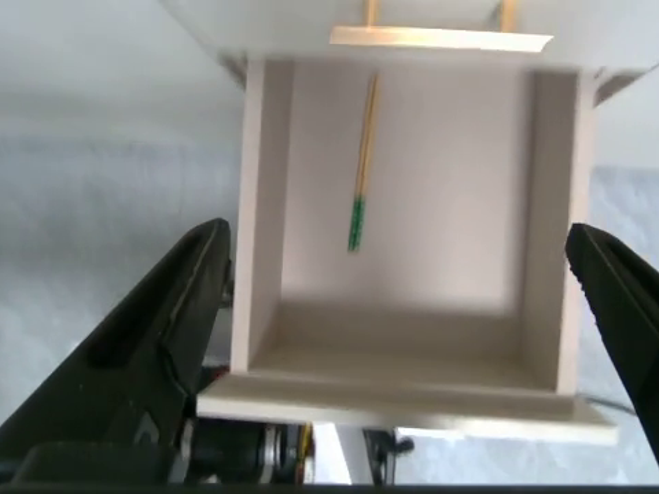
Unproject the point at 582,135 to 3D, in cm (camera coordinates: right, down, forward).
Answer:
(25.0, -11.1, 41.9)

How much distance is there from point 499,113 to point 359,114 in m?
0.17

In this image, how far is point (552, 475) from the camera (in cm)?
83.0

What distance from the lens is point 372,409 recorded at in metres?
0.41

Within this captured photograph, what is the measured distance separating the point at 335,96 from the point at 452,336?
33.5 cm

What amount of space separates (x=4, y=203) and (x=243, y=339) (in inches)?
31.95

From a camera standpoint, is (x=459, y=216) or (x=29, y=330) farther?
(x=29, y=330)

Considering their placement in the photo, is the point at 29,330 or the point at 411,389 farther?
the point at 29,330

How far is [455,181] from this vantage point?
541 mm

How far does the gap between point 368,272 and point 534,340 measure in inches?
8.34

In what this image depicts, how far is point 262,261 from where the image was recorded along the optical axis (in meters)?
0.51

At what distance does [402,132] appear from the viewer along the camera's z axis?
0.55 meters

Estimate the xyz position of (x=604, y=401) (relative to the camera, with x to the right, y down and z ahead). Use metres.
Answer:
(0.546, 0.307, 0.839)

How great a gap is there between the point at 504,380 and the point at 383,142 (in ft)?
1.02

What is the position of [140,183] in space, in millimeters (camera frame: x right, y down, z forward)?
(-382, -130, 948)

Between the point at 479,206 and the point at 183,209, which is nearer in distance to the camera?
the point at 479,206

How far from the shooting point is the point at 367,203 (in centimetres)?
56.2

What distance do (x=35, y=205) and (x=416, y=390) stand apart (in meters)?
0.92

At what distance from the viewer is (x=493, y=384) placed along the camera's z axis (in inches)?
17.76

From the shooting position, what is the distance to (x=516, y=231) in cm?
53.7

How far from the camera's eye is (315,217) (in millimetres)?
574
